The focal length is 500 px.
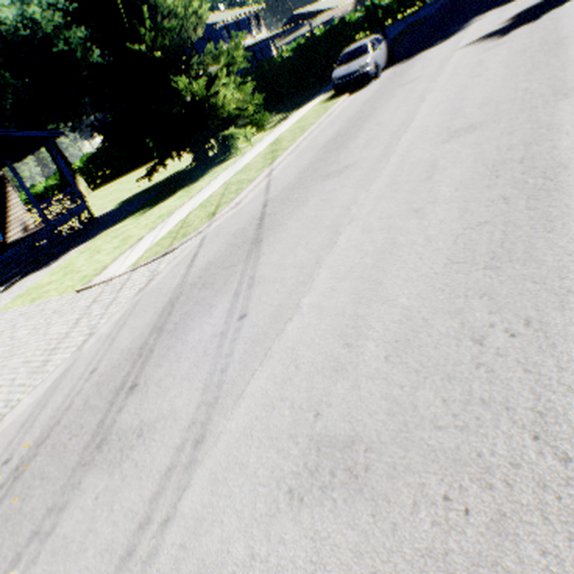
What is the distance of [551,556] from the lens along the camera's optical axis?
10.1ft

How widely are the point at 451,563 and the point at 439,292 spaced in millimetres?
2977

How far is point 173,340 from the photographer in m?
7.49

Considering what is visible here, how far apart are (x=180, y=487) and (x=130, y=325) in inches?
185

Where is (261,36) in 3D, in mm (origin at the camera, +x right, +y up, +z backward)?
(-2926, 27715, -52955)

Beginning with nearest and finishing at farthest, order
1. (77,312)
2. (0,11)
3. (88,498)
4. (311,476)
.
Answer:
(311,476) < (88,498) < (77,312) < (0,11)

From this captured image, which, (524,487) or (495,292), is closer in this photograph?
(524,487)

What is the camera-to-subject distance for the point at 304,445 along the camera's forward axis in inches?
178

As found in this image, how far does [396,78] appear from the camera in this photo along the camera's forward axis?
19.4 meters

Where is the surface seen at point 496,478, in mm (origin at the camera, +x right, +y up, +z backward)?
(1325, -1217, -3587)

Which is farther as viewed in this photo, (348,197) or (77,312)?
(77,312)

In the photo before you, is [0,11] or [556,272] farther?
[0,11]

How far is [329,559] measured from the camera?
11.6ft

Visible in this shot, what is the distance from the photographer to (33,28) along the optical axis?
29.2m

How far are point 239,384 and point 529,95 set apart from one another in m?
8.37

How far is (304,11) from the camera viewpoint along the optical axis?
225 ft

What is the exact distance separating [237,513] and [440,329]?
2526 millimetres

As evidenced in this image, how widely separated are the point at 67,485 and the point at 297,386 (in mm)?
2775

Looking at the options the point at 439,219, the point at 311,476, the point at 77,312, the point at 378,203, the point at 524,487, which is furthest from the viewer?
the point at 77,312

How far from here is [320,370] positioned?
5.35 m

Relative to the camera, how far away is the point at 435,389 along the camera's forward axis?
448 cm

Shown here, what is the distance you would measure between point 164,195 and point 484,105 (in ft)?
44.7

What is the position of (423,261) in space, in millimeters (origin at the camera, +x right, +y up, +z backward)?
(1626, 344, -6394)
